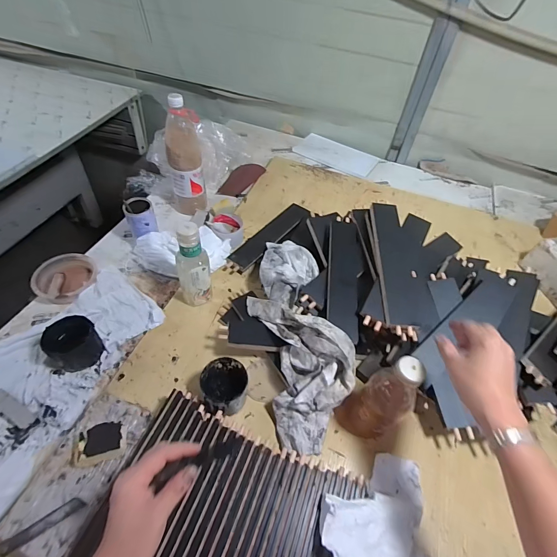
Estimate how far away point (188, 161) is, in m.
0.810
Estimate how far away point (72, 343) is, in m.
0.589
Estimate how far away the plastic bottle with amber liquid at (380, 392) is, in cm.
52.6
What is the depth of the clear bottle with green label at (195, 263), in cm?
66.4
